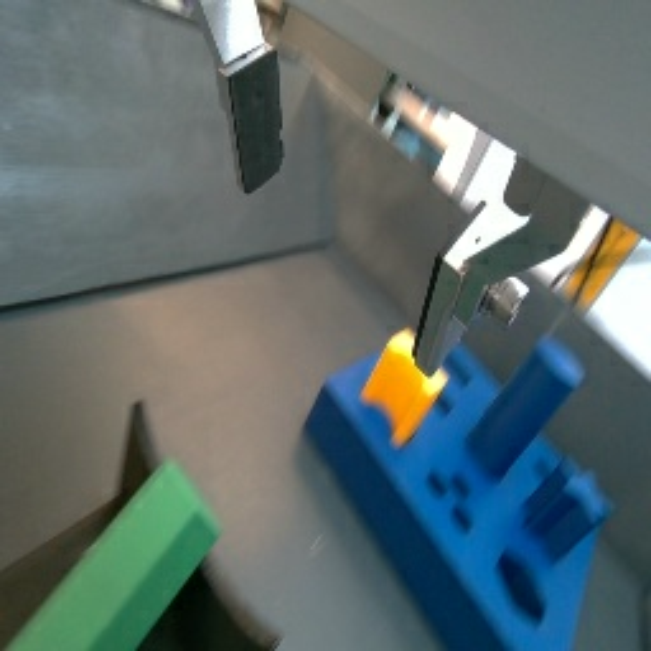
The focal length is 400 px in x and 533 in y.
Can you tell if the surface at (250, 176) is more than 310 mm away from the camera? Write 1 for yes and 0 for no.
0

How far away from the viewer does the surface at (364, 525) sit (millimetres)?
About 333 mm.

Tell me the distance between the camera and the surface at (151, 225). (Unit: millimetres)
About 392 mm.

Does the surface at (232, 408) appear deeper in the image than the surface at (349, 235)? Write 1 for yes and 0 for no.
0

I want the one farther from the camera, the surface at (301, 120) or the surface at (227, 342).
The surface at (301, 120).

